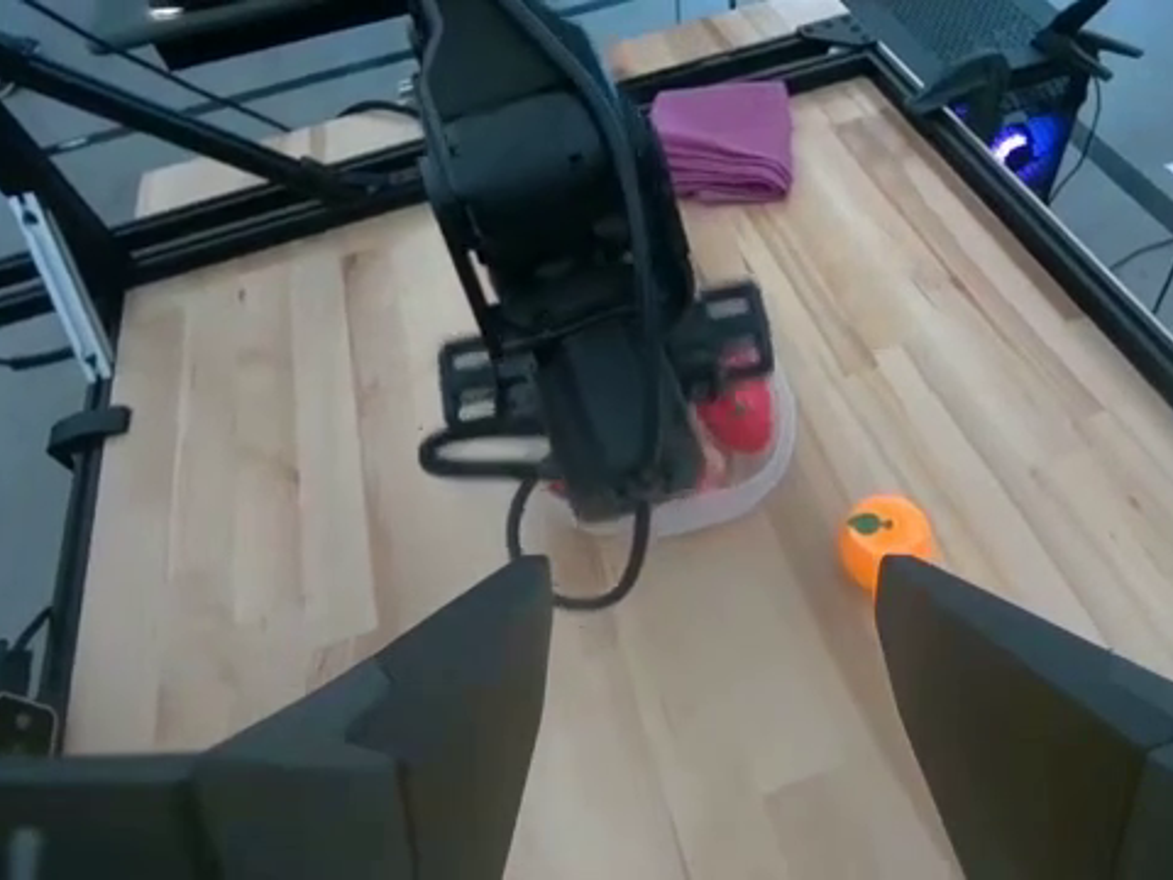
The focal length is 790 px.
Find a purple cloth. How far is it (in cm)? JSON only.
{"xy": [724, 123], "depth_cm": 69.2}
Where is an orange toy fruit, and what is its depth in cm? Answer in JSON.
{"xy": [888, 529], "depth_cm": 43.9}
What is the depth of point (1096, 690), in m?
0.067
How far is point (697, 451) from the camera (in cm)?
31.5
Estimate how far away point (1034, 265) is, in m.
0.600
